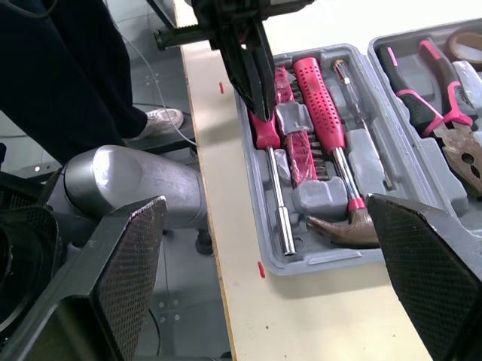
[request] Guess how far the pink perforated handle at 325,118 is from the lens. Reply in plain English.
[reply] Depth: 237 mm.
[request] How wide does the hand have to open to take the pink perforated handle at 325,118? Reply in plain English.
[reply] About 21 mm across.
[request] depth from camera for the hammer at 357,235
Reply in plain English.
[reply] Maybe 193 mm.
